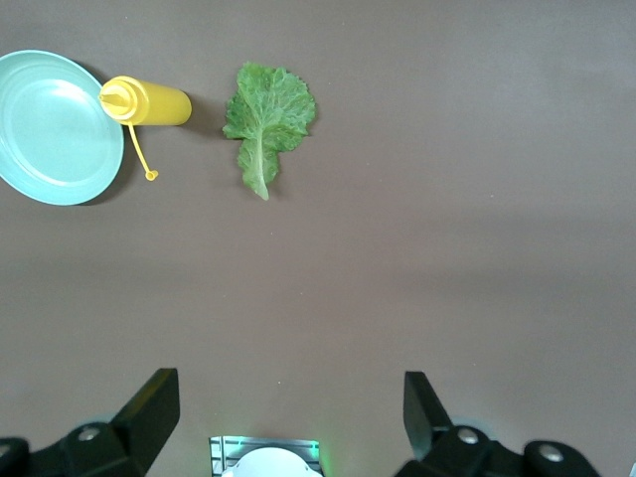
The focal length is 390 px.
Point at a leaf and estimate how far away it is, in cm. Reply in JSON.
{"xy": [270, 113], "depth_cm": 50.4}
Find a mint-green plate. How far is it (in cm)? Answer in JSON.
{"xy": [61, 143], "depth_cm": 53.4}
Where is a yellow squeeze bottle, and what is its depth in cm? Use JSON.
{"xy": [133, 101], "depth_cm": 38.0}
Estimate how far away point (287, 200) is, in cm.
55.9
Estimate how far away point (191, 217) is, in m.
0.57
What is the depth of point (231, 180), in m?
0.55
